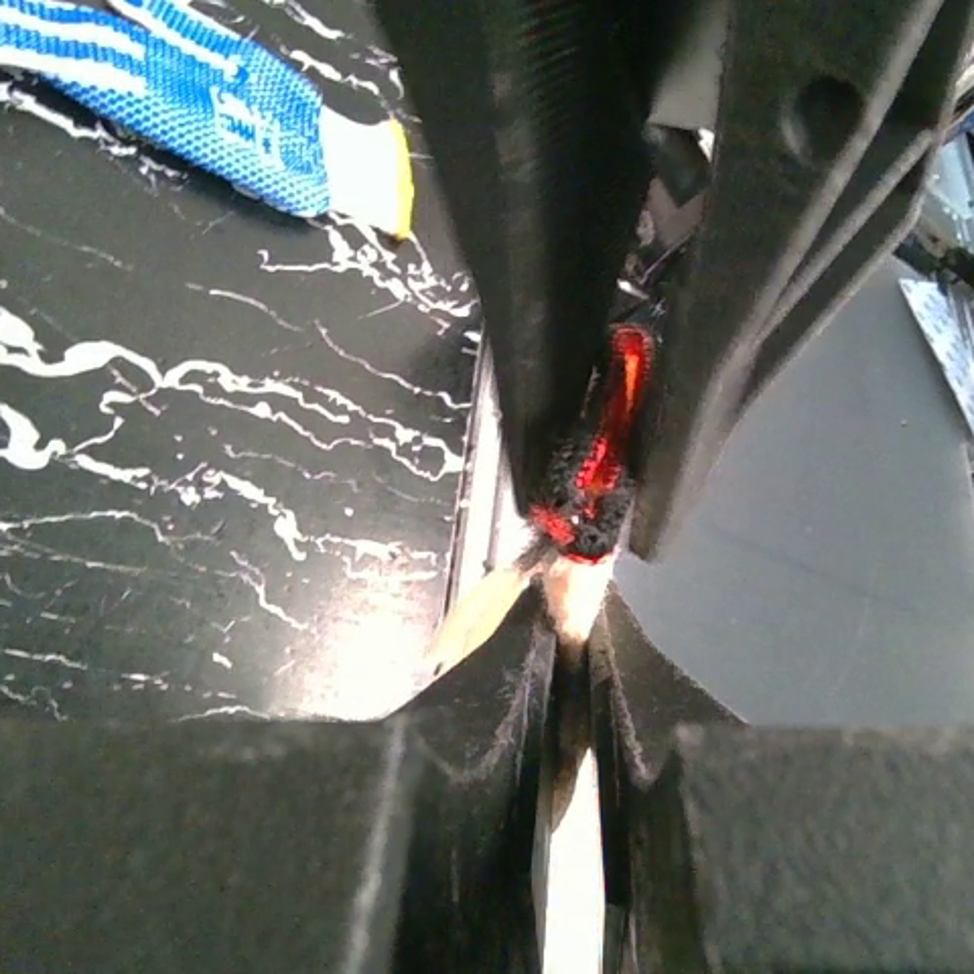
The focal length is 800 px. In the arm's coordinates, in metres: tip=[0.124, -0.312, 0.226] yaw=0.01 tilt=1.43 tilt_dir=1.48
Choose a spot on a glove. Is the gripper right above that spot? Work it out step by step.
Glove: at (167, 72)
Going straight down, the gripper lands at: (573, 593)
Offset right in the image ≈ -0.115 m
Offset up in the image ≈ 0.303 m
Image right, in the arm's axes = (cos(yaw), sin(yaw)) = (cos(0.01), sin(0.01)) = (1.000, 0.010)
Image up, in the arm's axes = (-sin(yaw), cos(yaw)) = (-0.010, 1.000)
Move = offset right × image right + offset up × image up = -0.115 × (1.000, 0.010) + 0.303 × (-0.010, 1.000) = (-0.118, 0.302) m
New position = tip + move = (0.124, -0.312) + (-0.118, 0.302) = (0.006, -0.010) m
Distance to move = √((-0.118)² + 0.302²) = 0.324 m
Lined up (within 0.02 m)? 0.324 ≥ 0.02, so no
